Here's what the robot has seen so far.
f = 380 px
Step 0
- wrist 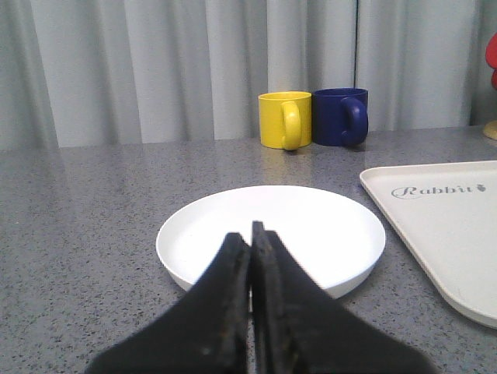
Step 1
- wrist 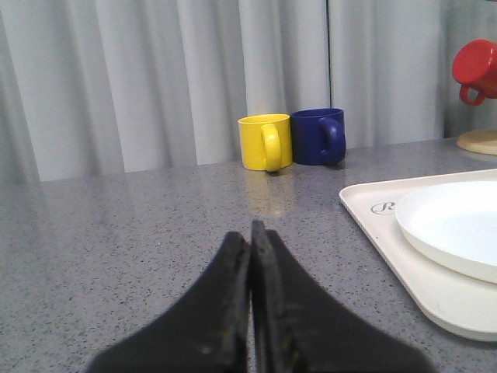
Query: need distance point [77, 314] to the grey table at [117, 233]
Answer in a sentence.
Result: distance from point [77, 314] to the grey table at [117, 233] is roughly 0.151 m
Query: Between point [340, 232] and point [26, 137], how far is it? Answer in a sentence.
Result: The segment joining point [26, 137] and point [340, 232] has a length of 0.601 m.
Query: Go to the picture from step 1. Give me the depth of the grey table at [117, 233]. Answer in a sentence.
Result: The estimated depth of the grey table at [117, 233] from the camera is 0.442 m.
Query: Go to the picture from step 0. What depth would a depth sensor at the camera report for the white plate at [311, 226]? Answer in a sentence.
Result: The picture puts the white plate at [311, 226] at a depth of 0.355 m.
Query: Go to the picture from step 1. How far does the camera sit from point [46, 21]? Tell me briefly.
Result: Point [46, 21] is at a depth of 0.647 m.
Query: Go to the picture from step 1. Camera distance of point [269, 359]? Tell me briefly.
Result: In camera coordinates, point [269, 359] has a depth of 0.082 m.
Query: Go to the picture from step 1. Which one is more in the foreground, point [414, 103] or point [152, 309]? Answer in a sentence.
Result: Point [414, 103] and point [152, 309] differ in depth, and the closer of them is point [152, 309].
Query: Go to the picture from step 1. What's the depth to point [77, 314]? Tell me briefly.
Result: The scene depth at point [77, 314] is 0.297 m.
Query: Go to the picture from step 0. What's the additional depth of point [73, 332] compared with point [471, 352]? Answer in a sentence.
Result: The distance from the camera to point [73, 332] exceeds that to point [471, 352] by 0.034 m.
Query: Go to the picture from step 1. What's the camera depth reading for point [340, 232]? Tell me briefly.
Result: Point [340, 232] sits 0.383 m from the camera.
